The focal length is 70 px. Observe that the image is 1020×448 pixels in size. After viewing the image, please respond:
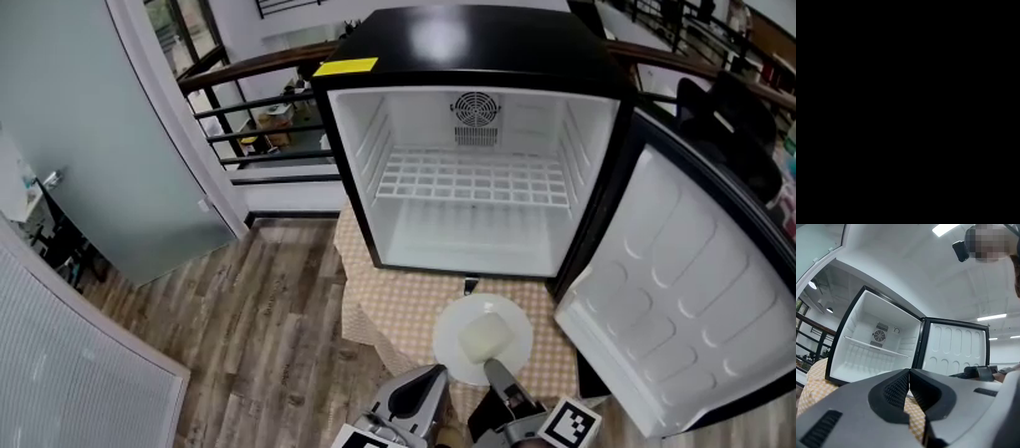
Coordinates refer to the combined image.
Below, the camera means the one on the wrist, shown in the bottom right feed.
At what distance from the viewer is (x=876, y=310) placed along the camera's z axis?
1.416ft

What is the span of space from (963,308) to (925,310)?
2.371 meters

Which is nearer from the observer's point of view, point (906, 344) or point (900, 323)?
point (906, 344)

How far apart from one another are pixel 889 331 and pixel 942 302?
9.836ft

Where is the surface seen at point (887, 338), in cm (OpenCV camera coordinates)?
(-15.6, 1.7, 54.4)

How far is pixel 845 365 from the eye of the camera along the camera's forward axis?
1.068 ft

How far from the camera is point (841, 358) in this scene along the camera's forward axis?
0.937ft

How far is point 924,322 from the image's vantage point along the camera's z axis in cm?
43.8

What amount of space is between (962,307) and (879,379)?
3.969 m

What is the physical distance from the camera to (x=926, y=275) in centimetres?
202.4

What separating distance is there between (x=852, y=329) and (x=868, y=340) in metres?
0.145

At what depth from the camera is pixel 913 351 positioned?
41.9 cm

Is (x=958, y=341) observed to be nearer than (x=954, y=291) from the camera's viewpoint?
Yes

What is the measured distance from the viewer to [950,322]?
0.385 m

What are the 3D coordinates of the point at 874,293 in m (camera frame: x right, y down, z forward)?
(-0.166, -0.212, 0.310)

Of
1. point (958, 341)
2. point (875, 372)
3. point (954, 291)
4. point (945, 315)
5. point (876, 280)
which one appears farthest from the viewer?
point (945, 315)

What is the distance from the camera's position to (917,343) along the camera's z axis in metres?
0.432

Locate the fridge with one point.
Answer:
(877, 341)
